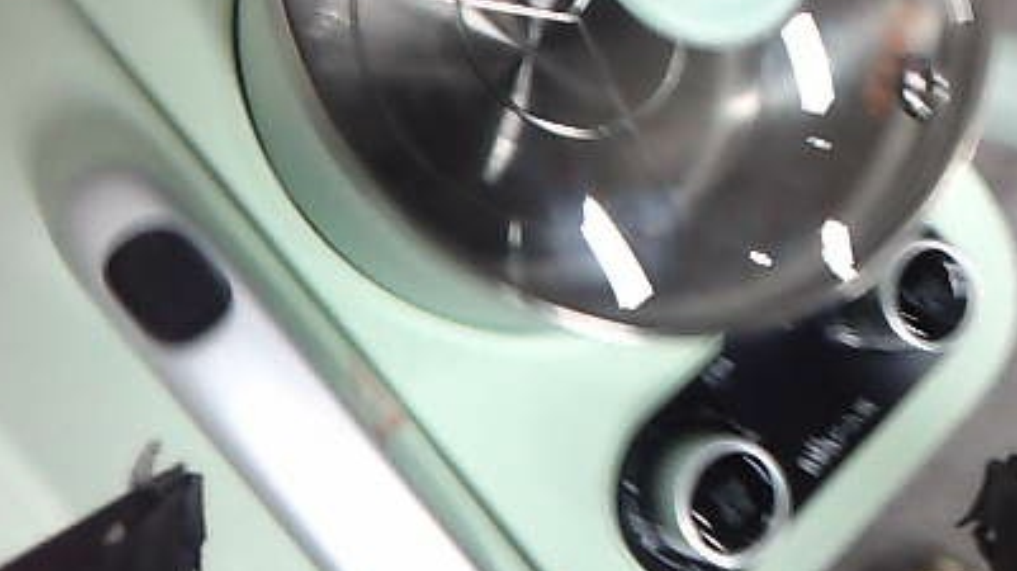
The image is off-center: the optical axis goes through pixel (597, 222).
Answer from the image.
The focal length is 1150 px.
Tell me the coordinates of the knob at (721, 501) in the camera's frame of reference, where the axes are x right, y down, z forward, in cm.
Answer: (3.2, 7.2, 29.6)
